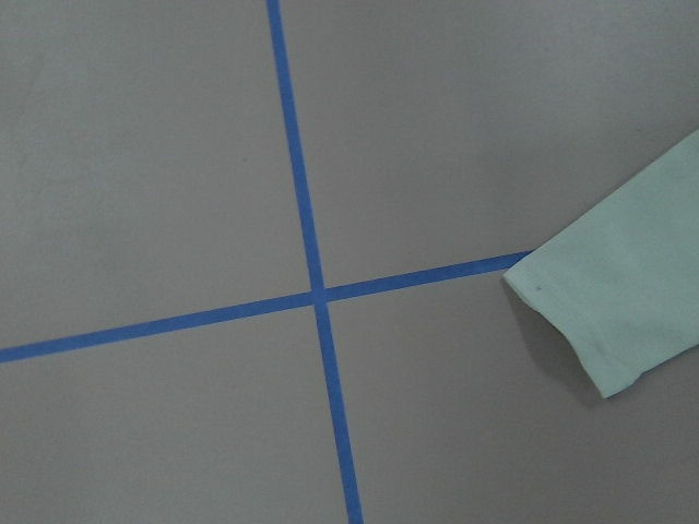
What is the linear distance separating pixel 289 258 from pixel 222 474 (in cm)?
16.0

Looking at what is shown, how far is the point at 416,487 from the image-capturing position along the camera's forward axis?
351 mm

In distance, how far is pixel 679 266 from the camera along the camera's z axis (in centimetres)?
35.6

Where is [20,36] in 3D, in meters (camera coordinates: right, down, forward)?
(-0.265, -0.184, 0.406)

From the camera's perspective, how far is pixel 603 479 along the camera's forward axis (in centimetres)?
34.6

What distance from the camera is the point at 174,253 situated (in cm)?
37.9

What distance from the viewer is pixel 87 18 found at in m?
0.405

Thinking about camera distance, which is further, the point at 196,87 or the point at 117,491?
the point at 196,87

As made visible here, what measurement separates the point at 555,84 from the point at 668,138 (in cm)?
9.1

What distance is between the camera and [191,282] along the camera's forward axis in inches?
14.79

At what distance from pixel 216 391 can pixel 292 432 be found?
62 mm

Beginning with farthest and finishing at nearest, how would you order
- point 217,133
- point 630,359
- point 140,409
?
point 217,133 → point 140,409 → point 630,359

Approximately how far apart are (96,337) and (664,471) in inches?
16.13

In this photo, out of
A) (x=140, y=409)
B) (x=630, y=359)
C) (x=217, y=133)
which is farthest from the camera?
(x=217, y=133)

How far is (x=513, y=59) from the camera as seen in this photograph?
386 mm

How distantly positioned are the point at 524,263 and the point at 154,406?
11.19 inches

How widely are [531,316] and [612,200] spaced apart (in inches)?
4.02

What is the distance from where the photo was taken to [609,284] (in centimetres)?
35.4

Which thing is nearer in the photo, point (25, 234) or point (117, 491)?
point (117, 491)

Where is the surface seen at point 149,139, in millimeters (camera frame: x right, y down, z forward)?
(-155, -97, 391)

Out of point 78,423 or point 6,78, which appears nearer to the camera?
point 78,423

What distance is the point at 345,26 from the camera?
0.395 meters

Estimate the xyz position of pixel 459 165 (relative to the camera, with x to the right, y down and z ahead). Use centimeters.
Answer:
(8.1, -7.4, 37.8)
